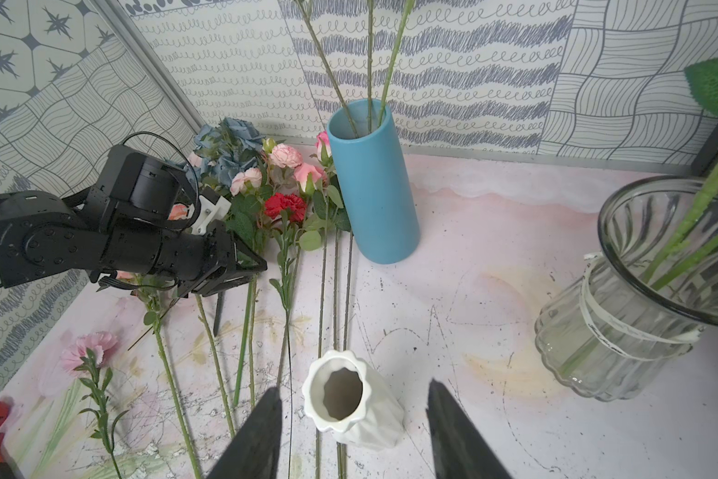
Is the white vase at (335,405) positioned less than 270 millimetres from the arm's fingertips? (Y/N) Y.
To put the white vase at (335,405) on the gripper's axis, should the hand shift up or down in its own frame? Down.
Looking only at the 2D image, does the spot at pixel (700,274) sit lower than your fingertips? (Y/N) N.
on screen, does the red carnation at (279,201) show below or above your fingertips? Above.
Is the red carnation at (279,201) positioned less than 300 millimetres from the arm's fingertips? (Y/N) N.
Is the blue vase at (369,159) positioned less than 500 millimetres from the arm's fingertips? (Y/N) Y.
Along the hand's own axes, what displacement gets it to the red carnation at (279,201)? Left by 121 millimetres, down by 106 millimetres and forward by 407 millimetres.
